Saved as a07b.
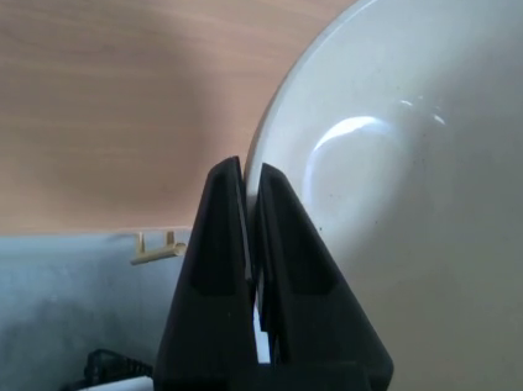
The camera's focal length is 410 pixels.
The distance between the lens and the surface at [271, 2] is 28.6 cm.
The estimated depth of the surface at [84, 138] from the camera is 19.1 cm.
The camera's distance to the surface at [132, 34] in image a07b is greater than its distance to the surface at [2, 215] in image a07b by 5.6 cm.
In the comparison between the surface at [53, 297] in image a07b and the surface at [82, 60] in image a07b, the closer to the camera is the surface at [82, 60] in image a07b.
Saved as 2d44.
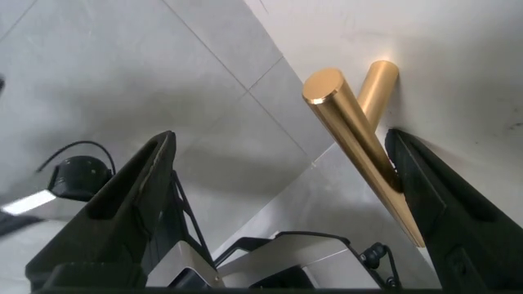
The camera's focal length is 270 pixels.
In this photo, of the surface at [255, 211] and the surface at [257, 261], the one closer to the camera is the surface at [257, 261].
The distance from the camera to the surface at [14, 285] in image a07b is 78.4 cm.
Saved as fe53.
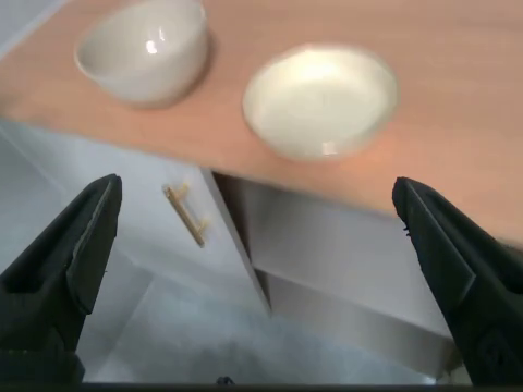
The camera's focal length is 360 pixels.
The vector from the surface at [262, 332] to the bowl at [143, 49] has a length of 78.9 cm.
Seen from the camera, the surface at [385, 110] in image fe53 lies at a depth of 32.4 cm.
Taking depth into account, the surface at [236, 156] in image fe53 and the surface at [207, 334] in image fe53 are 80.9 cm apart.
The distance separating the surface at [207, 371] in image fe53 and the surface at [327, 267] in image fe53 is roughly 54.6 cm.
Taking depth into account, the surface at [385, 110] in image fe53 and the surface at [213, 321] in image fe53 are 84.8 cm apart.
